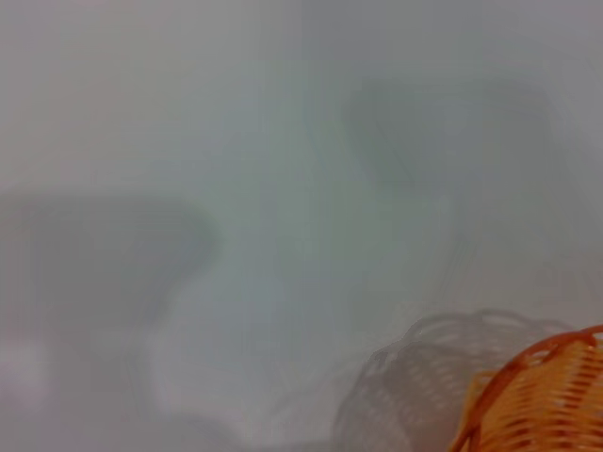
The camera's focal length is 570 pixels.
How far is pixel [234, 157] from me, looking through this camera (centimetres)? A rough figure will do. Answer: Somewhere near 25 centimetres.
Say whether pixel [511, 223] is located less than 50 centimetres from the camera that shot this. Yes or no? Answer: yes
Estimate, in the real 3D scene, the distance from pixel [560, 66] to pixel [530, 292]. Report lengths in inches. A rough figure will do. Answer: The distance is about 5 inches.
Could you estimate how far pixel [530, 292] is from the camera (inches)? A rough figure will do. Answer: It's 11 inches away.
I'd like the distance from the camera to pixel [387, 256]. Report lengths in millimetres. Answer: 256 millimetres, roughly.
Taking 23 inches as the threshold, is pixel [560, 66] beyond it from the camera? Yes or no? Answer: no
